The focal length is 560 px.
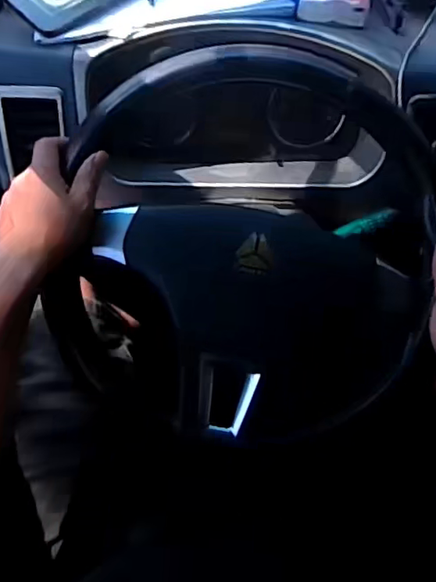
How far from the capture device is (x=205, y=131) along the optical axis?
0.71m

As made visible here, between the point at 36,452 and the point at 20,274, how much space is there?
0.795ft

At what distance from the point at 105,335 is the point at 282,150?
33.1cm

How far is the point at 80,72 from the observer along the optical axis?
613 mm

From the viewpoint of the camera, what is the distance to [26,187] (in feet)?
1.62

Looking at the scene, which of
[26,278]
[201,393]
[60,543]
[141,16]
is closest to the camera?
[26,278]

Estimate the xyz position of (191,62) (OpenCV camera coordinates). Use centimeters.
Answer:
(-2.6, -22.2, 53.5)

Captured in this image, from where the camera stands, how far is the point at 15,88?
0.62 metres

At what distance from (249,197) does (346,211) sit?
12.2 centimetres

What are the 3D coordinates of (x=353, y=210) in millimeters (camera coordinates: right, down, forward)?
(162, -96, 658)

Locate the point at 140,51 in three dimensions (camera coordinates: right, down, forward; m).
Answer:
(-0.088, -0.270, 0.623)

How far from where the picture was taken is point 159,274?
1.748ft

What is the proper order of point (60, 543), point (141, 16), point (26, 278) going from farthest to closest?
point (141, 16), point (60, 543), point (26, 278)

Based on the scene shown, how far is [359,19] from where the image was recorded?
2.138ft

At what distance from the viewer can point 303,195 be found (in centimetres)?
68.8

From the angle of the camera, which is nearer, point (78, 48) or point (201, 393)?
point (201, 393)

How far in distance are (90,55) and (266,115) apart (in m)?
0.24

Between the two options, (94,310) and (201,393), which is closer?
(201,393)

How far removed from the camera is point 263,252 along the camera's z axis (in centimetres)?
53.9

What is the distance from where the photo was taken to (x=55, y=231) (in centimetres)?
48.9

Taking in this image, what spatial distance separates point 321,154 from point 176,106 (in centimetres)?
20.0

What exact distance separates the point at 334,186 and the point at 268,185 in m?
0.08
